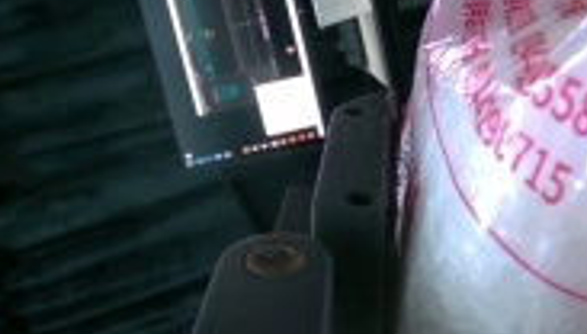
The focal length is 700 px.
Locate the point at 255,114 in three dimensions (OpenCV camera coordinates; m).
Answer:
(-0.097, -0.148, 1.981)

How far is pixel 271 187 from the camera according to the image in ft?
6.93

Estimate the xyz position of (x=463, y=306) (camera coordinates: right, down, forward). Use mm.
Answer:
(18, 15, 73)

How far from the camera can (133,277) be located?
8.217 ft

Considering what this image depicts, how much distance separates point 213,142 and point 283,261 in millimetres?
1951

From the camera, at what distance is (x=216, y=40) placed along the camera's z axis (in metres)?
1.96

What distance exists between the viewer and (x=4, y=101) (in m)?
2.45

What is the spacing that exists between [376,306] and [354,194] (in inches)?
0.67

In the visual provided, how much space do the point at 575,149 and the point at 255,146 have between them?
1.94 m

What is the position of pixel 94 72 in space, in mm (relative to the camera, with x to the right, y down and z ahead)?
(-630, -310, 2402)

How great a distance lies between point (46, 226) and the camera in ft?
8.22

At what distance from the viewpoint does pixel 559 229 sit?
64 millimetres

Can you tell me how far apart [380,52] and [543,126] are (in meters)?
1.34

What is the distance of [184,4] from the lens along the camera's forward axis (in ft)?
6.41

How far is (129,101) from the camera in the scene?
240.3cm

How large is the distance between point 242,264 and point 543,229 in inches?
1.28

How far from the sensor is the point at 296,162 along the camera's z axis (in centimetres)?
204.3
